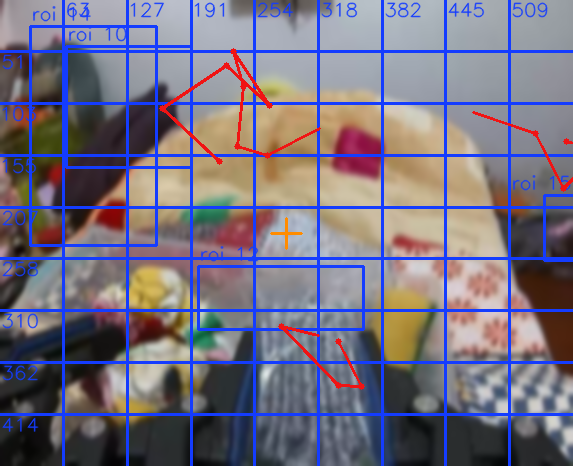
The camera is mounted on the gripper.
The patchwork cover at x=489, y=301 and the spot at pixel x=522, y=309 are 4.4 cm apart.
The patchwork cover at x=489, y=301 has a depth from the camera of 33.2 cm.
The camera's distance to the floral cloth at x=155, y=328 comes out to 14.9 cm.
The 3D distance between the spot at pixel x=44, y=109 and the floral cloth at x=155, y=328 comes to 181.5 cm.
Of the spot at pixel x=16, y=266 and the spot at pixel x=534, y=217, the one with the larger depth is the spot at pixel x=534, y=217.
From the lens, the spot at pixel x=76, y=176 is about 68.9 cm away.
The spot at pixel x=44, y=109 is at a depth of 132.8 cm.
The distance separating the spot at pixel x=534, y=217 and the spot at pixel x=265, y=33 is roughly 125.5 cm.
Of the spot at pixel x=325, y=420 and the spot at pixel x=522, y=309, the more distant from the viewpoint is the spot at pixel x=522, y=309.
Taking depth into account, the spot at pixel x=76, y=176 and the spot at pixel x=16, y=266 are 30.4 cm apart.
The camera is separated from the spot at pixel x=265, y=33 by 120.0 cm.
